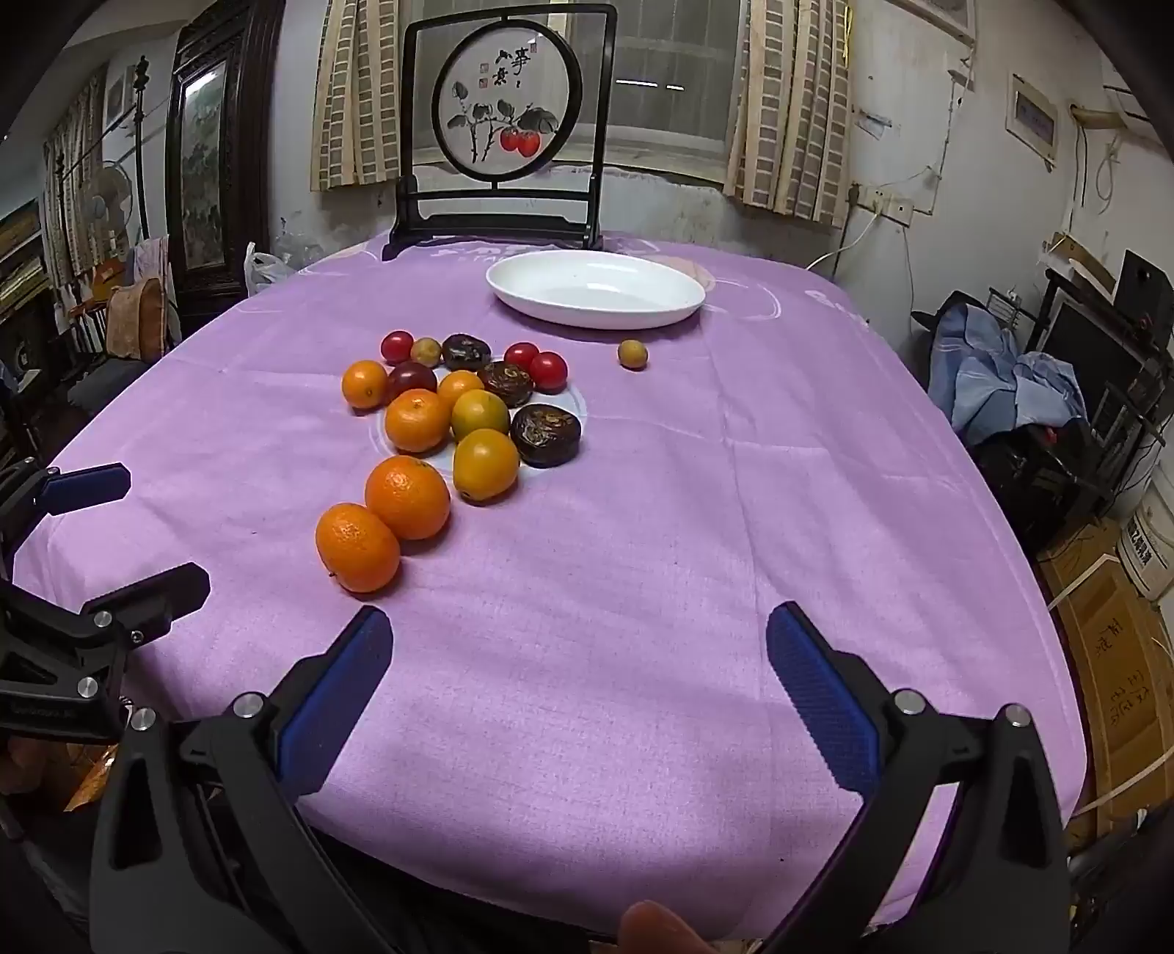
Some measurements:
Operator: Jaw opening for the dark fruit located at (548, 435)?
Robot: 0.043 metres.
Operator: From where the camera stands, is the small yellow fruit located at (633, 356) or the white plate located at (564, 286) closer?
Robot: The small yellow fruit.
